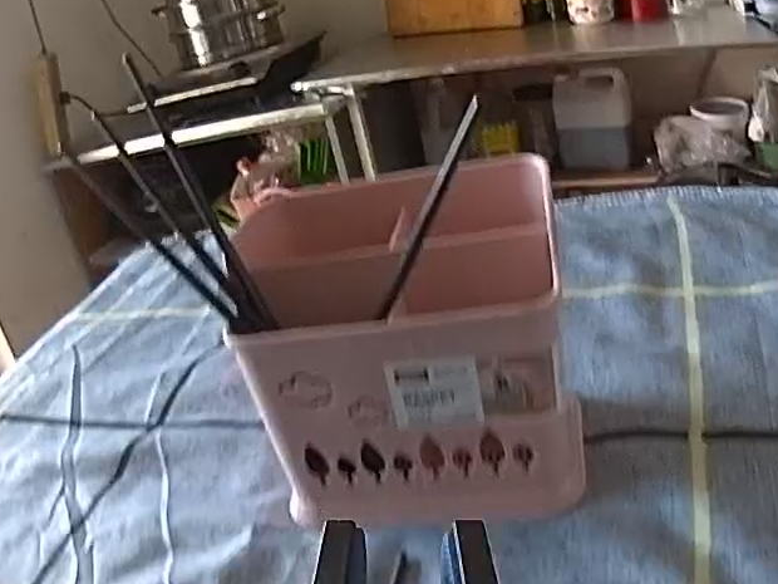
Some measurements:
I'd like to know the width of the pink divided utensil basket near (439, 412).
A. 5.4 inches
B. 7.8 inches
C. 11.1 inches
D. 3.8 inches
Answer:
A.
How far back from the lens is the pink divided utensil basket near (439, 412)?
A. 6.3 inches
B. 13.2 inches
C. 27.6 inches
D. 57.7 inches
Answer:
B.
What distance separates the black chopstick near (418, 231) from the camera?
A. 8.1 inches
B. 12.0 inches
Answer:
B.
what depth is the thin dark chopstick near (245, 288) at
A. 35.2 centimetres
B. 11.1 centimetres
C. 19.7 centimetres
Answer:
A.
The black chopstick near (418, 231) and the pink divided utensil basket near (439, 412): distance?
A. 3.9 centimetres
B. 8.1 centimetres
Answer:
B.
